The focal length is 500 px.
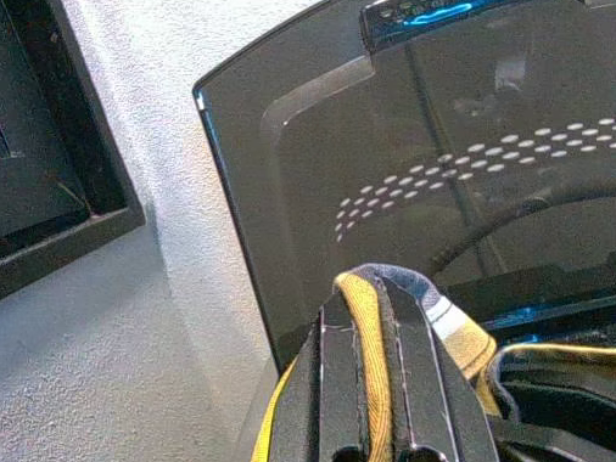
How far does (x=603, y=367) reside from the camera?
129 millimetres

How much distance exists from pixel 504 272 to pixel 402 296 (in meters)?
0.335

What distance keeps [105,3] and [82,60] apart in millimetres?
81

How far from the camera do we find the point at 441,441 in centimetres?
6.2

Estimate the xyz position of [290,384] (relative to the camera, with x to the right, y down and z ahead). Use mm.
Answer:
(-3, 23, 73)

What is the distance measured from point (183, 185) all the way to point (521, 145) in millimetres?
379

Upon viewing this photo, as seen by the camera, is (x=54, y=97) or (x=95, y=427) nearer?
(x=95, y=427)

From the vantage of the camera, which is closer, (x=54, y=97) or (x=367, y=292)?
(x=367, y=292)

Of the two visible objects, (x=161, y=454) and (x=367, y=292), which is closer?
(x=367, y=292)

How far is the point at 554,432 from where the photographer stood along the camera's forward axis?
9.0 centimetres

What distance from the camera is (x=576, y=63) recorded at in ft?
1.146

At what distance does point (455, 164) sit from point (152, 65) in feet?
1.221

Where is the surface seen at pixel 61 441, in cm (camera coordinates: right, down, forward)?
(-19.5, 16.7, 38.4)

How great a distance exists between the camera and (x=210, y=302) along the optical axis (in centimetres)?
61.8

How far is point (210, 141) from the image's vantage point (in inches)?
15.36

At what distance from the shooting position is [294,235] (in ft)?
1.312

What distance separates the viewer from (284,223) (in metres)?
0.398

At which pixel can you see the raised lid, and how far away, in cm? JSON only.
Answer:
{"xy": [458, 176], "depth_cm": 38.0}
